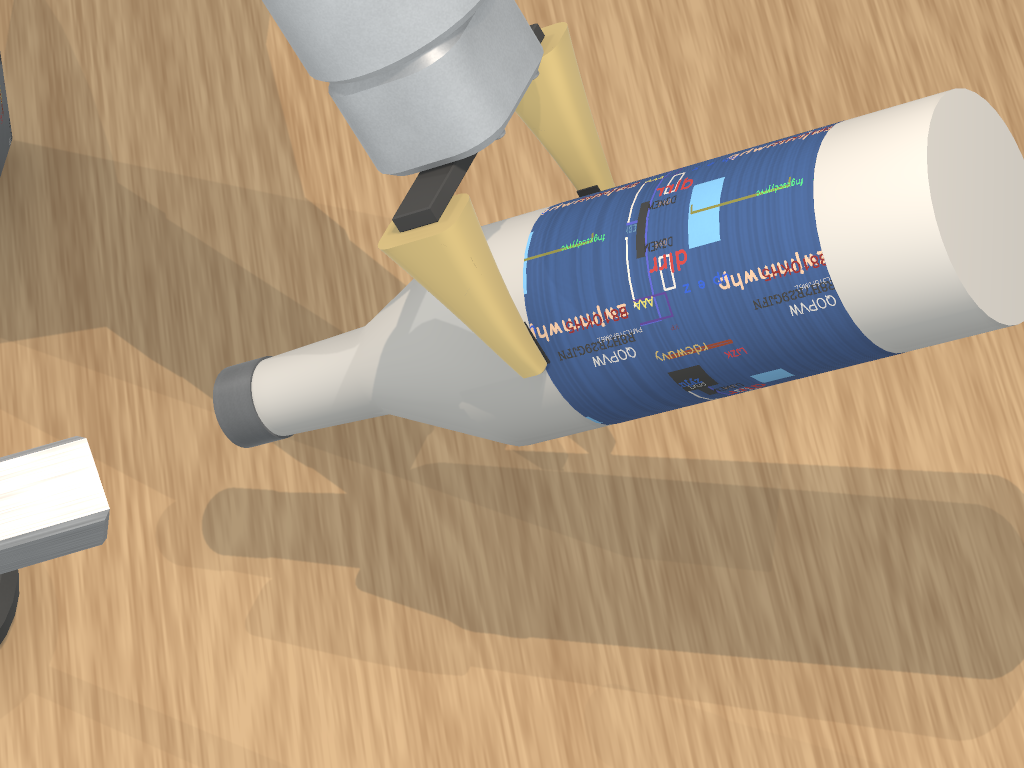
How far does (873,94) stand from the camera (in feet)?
4.91

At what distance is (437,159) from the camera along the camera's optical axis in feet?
3.65

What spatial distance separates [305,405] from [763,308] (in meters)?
0.20

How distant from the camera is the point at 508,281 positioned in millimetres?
1150

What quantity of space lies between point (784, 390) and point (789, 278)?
298mm

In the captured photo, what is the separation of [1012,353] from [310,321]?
0.28 metres

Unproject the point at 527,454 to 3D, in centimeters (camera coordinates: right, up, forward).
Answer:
(0.6, -2.7, 136.5)

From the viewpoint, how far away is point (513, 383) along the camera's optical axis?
3.789 feet

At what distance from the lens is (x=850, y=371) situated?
1394 millimetres

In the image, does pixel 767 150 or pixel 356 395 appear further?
pixel 356 395

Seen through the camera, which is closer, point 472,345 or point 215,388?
point 472,345

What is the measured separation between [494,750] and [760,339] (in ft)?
0.77

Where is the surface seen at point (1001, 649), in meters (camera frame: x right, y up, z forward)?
(0.181, -0.098, 1.304)

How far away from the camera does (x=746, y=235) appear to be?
43.27 inches

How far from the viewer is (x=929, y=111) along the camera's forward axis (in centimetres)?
107.9

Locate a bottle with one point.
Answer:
(692,287)

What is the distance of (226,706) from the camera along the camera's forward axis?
1285 millimetres

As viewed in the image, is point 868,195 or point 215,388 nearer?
point 868,195
